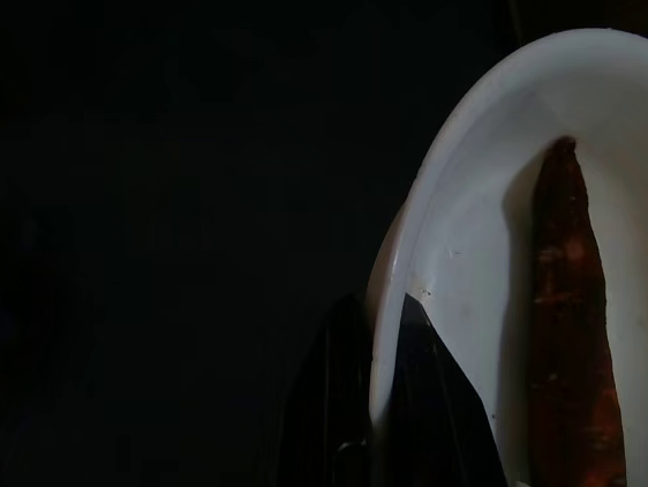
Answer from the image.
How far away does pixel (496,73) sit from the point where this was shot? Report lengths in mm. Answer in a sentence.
The camera's distance to pixel (496,73) comes out to 89 millimeters.
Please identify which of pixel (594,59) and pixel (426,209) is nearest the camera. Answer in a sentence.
In this photo, of pixel (594,59) and pixel (426,209), the one closer to the camera is pixel (426,209).
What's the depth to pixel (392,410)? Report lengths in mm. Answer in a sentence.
Pixel (392,410) appears at a camera distance of 75 millimeters.
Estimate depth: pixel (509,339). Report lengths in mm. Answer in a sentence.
From the lens, pixel (509,339) is about 130 millimeters away.
